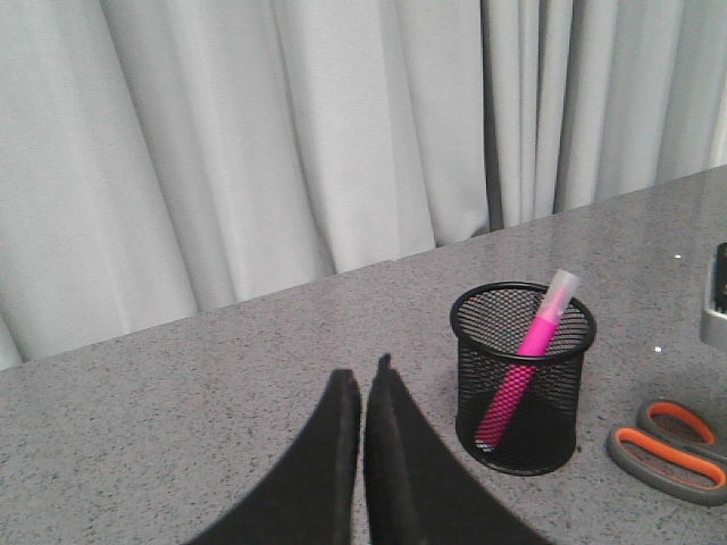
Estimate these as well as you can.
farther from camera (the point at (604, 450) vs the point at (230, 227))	the point at (230, 227)
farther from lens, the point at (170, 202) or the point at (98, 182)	the point at (170, 202)
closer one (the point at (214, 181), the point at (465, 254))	the point at (214, 181)
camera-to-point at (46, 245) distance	51.0 centimetres
